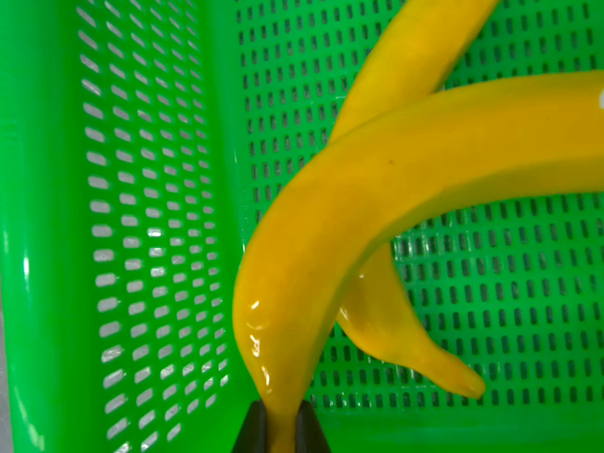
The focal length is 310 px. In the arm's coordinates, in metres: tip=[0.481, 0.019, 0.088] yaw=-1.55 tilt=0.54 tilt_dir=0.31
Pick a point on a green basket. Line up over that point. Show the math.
Green basket: at (171, 80)
Where the gripper would land: (283, 417)
Error right in the image ≈ -0.059 m
Error up in the image ≈ 0.120 m
Image right, in the arm's axes = (cos(yaw), sin(yaw)) = (cos(-1.55), sin(-1.55)) = (0.021, -1.000)
Image up, in the arm's axes = (-sin(yaw), cos(yaw)) = (1.000, 0.021)
Move = error right × image right + error up × image up = -0.059 × (0.021, -1.000) + 0.120 × (1.000, 0.021) = (0.119, 0.062) m
Goal = tip + move = (0.481, 0.019) + (0.119, 0.062) = (0.600, 0.081) m
Distance to move = √(0.119² + 0.062²) = 0.134 m
Already lined up (within 0.02 m)? 0.134 ≥ 0.02, so no
